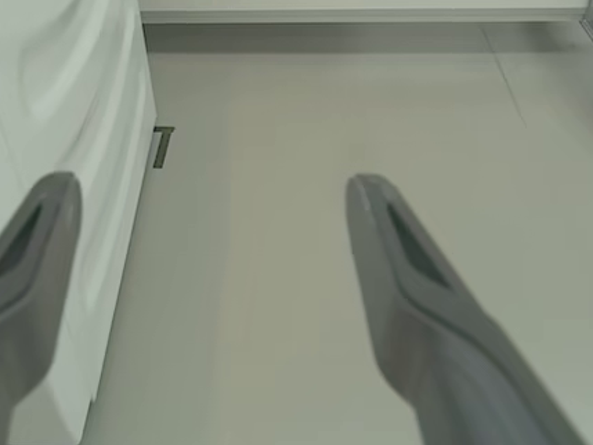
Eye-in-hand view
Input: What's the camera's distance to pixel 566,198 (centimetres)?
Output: I'd estimate 81.1 cm.
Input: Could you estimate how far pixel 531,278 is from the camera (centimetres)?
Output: Its depth is about 71.2 cm.
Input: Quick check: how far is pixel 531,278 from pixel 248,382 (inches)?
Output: Estimated: 11.9 in.
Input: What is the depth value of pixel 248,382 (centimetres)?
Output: About 61.1 cm from the camera.
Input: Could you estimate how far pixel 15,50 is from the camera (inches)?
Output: That's 15.5 in.
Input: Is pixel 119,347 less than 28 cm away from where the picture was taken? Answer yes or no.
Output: No.
